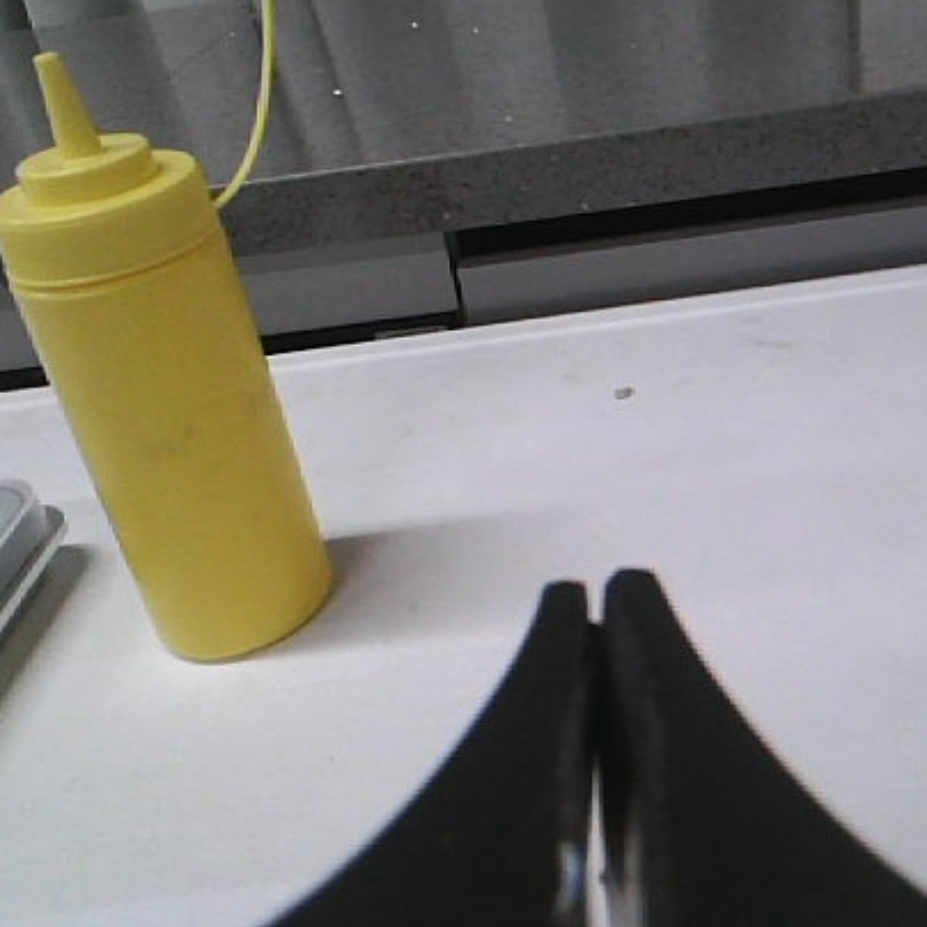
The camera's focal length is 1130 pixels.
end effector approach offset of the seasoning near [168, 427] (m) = 0.207
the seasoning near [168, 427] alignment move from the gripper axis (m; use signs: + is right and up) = [-0.131, -0.067]
